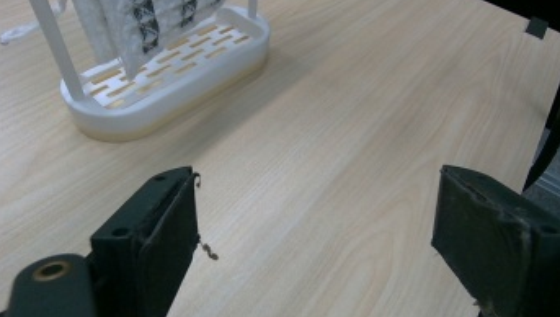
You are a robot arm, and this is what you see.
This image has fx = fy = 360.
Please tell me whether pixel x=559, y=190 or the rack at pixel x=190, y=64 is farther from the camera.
pixel x=559, y=190

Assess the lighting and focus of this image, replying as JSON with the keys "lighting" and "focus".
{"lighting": "bright with soft shadows", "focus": "slightly soft"}

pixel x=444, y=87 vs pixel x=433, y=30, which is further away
pixel x=433, y=30

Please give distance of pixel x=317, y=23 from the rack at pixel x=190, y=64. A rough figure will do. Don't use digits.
one hundred forty-nine millimetres

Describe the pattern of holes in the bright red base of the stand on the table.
The stand's base is white, not red, and it has rows of elongated slots.

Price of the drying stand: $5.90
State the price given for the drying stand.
$5.90

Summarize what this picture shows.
Two dark gripper fingers reach over a light wood-grain tabletop, with a white slotted stand holding a patterned white cloth near the top left.

